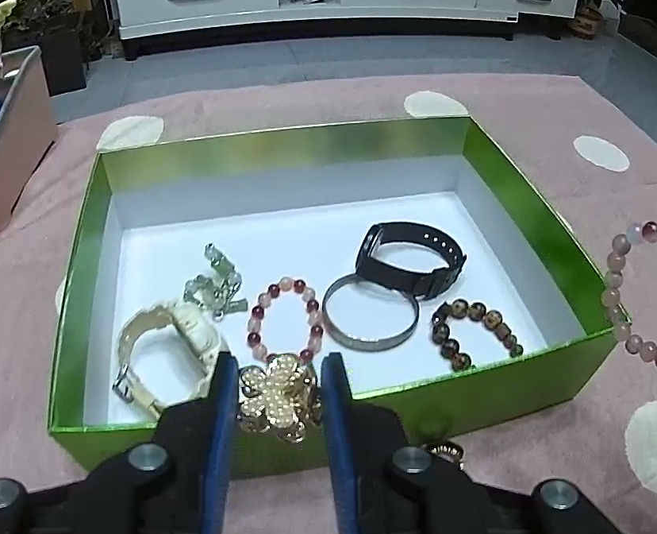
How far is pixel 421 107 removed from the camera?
48.8 cm

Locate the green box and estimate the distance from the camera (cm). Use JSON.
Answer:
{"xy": [532, 207], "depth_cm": 29.3}

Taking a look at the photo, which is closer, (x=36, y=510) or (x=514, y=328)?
(x=36, y=510)

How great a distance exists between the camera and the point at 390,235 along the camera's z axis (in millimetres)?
338

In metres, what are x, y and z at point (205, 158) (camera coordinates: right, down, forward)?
(-0.084, -0.074, 0.322)

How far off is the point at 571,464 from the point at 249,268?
0.242 m

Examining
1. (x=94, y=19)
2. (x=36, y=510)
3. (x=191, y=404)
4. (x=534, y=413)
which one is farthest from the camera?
(x=94, y=19)

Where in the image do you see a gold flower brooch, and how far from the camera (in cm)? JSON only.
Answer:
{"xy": [278, 404], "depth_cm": 12.0}

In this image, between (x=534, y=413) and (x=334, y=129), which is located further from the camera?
(x=334, y=129)

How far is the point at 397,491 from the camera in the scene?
3.09 inches

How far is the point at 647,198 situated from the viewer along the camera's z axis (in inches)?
16.52

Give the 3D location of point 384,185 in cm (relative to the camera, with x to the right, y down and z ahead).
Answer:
(4.4, -6.3, 37.7)

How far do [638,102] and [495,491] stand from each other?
2178 millimetres

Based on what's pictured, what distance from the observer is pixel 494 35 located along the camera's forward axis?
1966mm

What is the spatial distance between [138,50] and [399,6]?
1049 millimetres

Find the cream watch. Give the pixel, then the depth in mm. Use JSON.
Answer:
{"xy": [167, 346], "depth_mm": 279}

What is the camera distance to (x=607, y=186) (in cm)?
42.6

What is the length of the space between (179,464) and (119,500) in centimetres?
1.6

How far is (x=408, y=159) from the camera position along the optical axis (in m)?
0.365

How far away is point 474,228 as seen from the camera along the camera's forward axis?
1.208 ft
